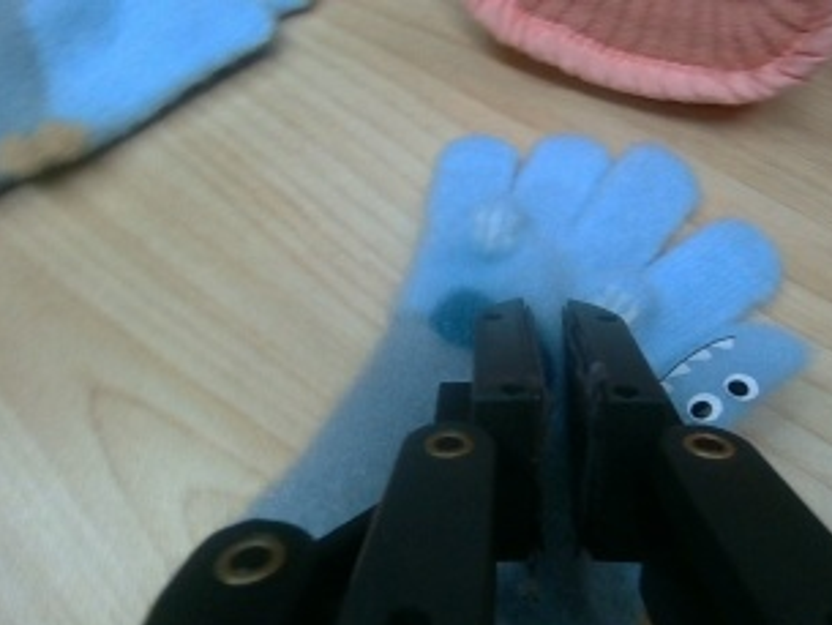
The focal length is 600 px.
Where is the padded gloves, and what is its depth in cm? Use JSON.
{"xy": [726, 42], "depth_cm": 13.8}
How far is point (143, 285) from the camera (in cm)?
12.8
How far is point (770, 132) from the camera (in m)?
0.152
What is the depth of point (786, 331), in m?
0.118
